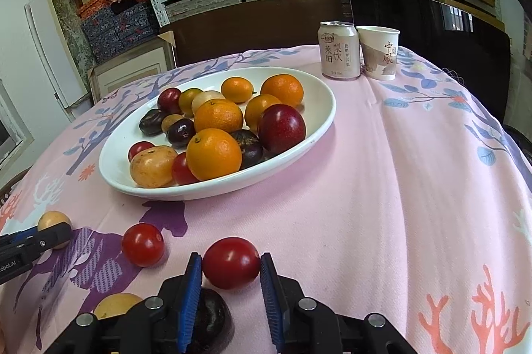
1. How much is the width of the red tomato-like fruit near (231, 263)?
From the image, the width of the red tomato-like fruit near (231, 263) is estimated at 1.2 inches.
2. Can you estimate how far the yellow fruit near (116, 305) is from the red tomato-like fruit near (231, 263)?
The straight-line distance between the red tomato-like fruit near (231, 263) and the yellow fruit near (116, 305) is 2.7 inches.
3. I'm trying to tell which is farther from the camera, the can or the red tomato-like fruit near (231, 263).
Of the can and the red tomato-like fruit near (231, 263), the camera is farther from the can.
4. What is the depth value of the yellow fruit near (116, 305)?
Relative to the camera, the yellow fruit near (116, 305) sits at a depth of 4.3 inches.
